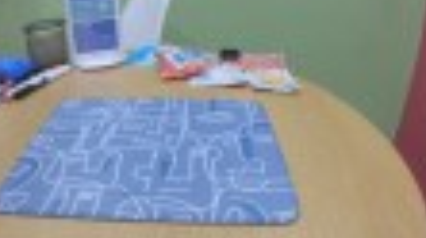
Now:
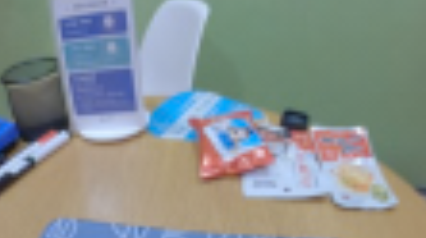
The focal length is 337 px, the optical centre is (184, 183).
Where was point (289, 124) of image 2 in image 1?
[225, 56]
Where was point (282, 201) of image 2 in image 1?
[216, 88]
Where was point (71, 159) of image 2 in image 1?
[72, 80]
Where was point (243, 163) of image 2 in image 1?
[189, 69]
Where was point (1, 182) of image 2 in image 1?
[24, 90]
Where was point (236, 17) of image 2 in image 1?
[195, 5]
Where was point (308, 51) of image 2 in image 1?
[259, 31]
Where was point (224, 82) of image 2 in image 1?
hidden
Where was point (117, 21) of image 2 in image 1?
out of view
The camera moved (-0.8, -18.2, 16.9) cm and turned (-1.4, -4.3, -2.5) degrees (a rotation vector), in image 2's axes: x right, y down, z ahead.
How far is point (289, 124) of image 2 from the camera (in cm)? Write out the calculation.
Match in image 1: (225, 56)
Lens distortion: too large to triangulate
Depth ≈ 45.3 cm
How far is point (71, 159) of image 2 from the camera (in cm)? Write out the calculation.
Match in image 1: (72, 80)
Lens distortion: too large to triangulate
Depth ≈ 41.2 cm
